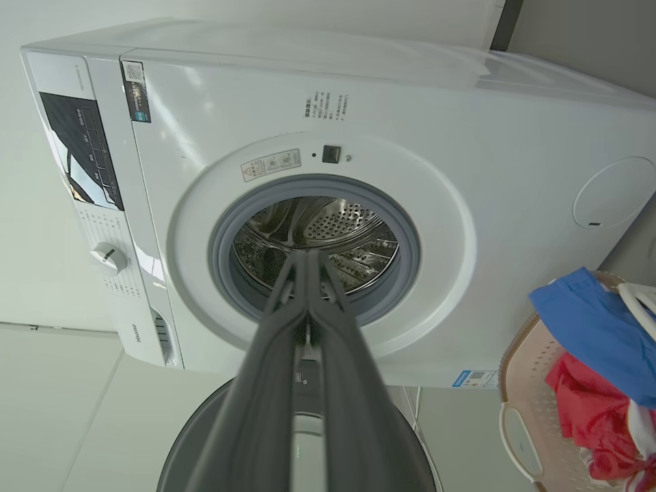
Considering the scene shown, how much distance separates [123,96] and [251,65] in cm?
14.9

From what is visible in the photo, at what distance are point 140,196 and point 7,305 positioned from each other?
159.8 centimetres

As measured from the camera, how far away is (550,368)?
580 millimetres

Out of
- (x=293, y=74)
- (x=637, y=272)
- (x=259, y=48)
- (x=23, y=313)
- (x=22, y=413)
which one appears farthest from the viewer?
(x=23, y=313)

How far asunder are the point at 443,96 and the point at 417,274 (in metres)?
0.29

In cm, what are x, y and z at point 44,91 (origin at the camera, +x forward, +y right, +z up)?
(36.2, -33.1, 18.1)

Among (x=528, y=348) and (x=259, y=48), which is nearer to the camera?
(x=259, y=48)

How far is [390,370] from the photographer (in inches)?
27.82

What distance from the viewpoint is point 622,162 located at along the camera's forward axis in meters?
0.45

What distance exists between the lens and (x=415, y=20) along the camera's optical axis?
2.774ft

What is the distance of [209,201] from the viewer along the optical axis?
1.519ft

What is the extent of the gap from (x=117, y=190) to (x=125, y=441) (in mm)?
1161

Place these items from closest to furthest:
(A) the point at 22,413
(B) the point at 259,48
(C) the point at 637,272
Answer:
(B) the point at 259,48 → (C) the point at 637,272 → (A) the point at 22,413

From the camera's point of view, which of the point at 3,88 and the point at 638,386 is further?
the point at 3,88

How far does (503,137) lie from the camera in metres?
0.41

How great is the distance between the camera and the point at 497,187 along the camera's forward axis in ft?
1.49

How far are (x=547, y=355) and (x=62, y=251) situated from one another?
156.1 cm

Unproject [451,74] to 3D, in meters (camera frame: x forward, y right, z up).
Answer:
(0.425, 0.151, 0.211)

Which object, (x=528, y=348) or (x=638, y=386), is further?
(x=528, y=348)

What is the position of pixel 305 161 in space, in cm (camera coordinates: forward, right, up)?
(43.8, -3.0, 11.0)

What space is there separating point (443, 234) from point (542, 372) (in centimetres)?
30.4

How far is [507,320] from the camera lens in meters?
0.62

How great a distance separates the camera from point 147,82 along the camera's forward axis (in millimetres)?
350
